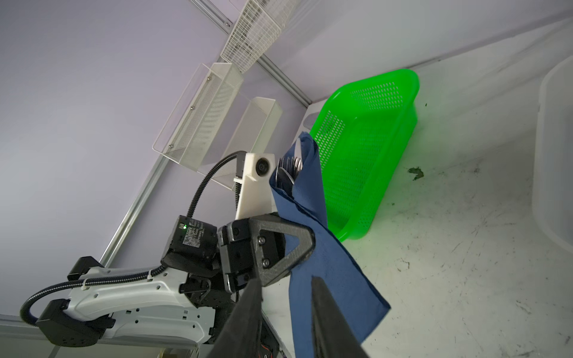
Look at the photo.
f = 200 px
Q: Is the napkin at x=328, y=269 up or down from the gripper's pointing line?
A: Down.
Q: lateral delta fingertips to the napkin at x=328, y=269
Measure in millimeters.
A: Right by 36 millimeters.
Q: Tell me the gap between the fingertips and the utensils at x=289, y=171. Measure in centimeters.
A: 11.8 centimeters.
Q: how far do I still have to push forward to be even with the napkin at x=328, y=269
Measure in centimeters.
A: 4.3 centimeters.
